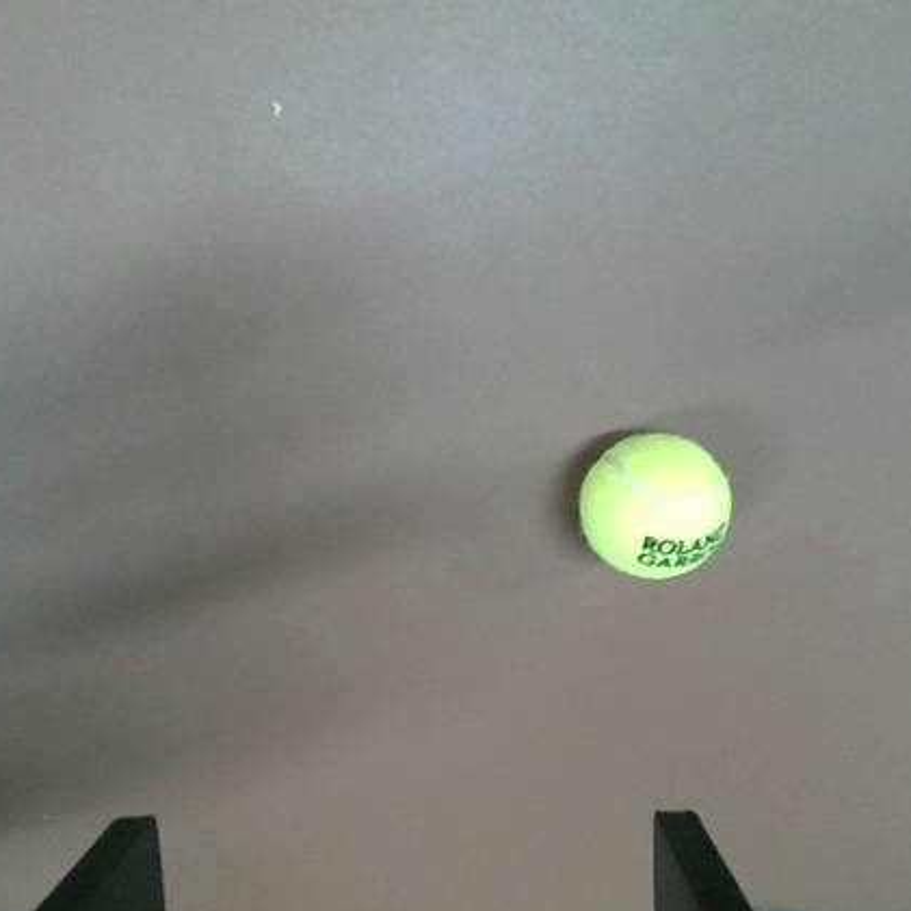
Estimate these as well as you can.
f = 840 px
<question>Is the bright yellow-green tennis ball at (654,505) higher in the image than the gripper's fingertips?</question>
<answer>Yes.</answer>
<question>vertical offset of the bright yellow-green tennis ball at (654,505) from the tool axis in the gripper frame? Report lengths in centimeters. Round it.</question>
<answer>4 centimeters up.</answer>
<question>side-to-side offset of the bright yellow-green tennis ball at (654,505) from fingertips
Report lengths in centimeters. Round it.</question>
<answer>9 centimeters right.</answer>
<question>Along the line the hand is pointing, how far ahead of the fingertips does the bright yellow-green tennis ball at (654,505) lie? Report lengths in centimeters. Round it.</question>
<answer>About 20 centimeters.</answer>
